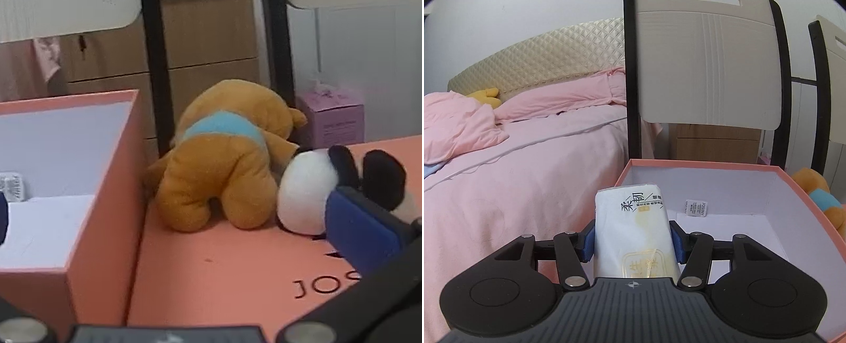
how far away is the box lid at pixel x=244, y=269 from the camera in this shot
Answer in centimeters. 33 cm
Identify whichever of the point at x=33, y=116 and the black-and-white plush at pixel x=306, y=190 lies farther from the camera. the point at x=33, y=116
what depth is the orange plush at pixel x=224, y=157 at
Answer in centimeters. 37 cm
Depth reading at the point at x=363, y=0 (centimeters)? 51 cm
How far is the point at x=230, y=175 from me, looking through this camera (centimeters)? 37 cm
